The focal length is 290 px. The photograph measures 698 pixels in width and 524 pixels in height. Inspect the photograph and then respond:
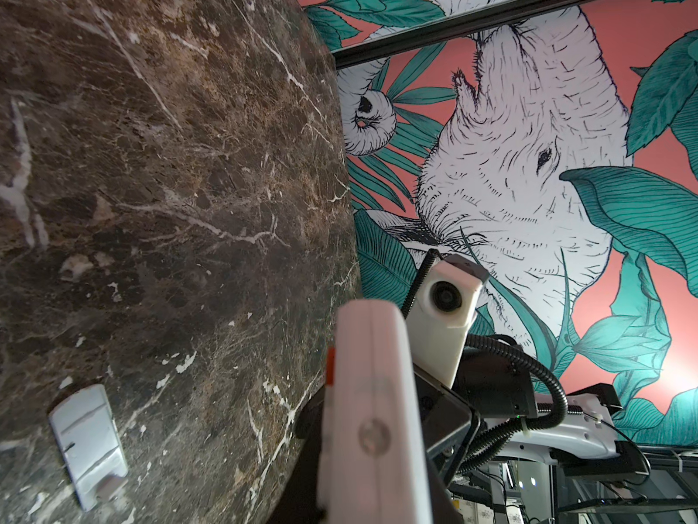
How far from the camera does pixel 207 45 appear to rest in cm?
29.0

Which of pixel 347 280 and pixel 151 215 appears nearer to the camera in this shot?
pixel 151 215

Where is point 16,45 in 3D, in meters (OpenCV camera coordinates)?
(-0.172, -0.105, 0.156)

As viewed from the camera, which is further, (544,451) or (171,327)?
(544,451)

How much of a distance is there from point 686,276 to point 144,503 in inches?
39.11

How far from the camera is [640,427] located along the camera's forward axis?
2.322ft

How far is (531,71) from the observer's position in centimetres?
66.1

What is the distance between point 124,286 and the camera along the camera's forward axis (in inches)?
7.92

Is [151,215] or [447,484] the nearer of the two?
[447,484]

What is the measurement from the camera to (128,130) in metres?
0.210

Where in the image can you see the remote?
(372, 362)

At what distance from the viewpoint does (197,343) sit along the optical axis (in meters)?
0.256

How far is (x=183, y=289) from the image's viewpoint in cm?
24.5

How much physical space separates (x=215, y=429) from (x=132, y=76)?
27.0cm

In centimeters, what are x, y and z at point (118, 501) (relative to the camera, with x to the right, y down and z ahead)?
(-14.0, 13.7, 19.0)

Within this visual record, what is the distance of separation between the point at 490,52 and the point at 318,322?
0.713m

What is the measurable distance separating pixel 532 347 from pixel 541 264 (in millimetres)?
204

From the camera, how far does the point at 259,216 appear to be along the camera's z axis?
1.163ft
